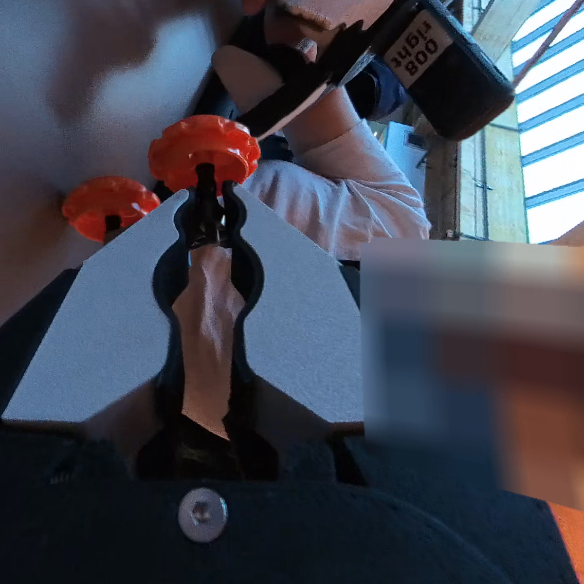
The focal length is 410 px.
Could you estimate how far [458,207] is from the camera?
16.471ft

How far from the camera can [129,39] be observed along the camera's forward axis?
15.9cm

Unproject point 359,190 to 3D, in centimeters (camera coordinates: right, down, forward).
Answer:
(7.6, -13.1, 52.1)

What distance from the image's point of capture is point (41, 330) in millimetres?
74

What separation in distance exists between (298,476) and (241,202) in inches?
2.97

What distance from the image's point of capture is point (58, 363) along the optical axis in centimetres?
7.0

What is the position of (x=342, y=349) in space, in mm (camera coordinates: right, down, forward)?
(8, 9, 82)

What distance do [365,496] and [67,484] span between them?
3.8 cm

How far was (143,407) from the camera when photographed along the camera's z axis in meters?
0.070

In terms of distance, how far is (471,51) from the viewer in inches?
9.81

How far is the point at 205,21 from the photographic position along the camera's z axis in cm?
25.4

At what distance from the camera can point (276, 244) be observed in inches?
4.06

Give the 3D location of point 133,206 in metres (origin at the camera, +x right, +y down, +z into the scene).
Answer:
(-0.063, -0.034, 0.150)

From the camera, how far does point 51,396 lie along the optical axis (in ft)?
0.214
